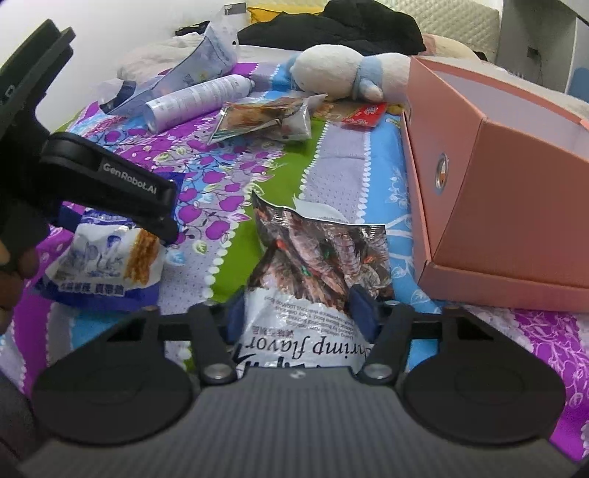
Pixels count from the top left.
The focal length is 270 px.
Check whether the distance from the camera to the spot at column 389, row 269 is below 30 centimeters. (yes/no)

Yes.

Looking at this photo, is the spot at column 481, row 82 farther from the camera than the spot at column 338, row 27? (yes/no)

No.

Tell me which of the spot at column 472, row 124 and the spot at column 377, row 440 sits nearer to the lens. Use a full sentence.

Looking at the spot at column 472, row 124 and the spot at column 377, row 440, what sits nearer the lens is the spot at column 377, row 440.

